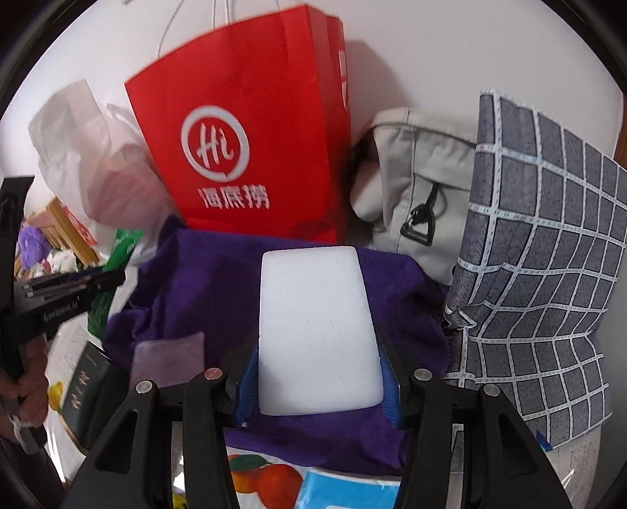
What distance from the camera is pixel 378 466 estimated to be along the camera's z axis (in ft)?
0.379

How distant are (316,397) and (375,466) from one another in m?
0.096

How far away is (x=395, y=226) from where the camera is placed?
0.769ft

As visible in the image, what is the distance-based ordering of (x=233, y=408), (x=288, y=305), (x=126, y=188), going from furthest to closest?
1. (x=126, y=188)
2. (x=288, y=305)
3. (x=233, y=408)

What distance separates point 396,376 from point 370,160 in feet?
0.766

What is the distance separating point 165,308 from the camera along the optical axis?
0.869ft

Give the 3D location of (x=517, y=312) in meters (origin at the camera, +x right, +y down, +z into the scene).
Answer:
(0.185, 0.042, 0.166)

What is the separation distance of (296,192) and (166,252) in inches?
8.45

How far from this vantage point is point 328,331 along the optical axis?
9.5 cm

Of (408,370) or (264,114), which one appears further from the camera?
(264,114)

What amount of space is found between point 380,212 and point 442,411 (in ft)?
0.713

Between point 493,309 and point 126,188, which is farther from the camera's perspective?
point 126,188

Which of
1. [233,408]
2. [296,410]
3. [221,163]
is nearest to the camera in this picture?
[233,408]

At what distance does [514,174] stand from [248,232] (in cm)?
27.8

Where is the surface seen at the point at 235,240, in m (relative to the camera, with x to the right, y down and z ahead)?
(-0.104, -0.032, 0.289)

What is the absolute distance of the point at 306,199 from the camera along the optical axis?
0.233 m

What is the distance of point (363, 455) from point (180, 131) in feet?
1.091

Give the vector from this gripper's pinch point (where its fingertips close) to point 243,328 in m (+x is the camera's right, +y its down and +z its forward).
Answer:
(-0.081, 0.029, 0.113)

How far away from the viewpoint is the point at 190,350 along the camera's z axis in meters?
0.211

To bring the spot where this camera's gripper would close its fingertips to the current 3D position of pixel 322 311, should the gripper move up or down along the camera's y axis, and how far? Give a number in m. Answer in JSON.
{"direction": "up", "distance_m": 0.018}

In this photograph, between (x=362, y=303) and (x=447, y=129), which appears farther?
(x=447, y=129)

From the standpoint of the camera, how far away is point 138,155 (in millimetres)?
282

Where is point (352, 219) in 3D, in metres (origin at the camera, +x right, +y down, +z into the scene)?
(0.042, -0.059, 0.296)

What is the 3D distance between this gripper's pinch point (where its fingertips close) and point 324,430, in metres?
0.107

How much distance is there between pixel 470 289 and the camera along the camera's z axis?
0.527ft

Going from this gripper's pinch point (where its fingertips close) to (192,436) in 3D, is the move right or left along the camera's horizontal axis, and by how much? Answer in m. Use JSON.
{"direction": "left", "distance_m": 0.033}

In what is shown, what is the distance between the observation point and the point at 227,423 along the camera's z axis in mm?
59
